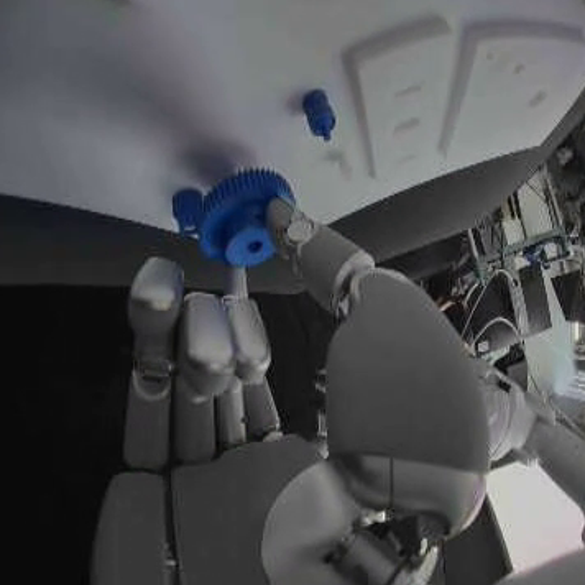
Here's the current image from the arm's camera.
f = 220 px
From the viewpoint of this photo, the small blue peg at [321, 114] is 0.095 metres away.
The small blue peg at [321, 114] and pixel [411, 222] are 0.329 metres apart.
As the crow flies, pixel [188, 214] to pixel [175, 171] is 0.024 metres.
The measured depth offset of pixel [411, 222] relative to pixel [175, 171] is 0.240 metres.
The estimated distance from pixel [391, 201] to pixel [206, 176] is 0.225 metres.
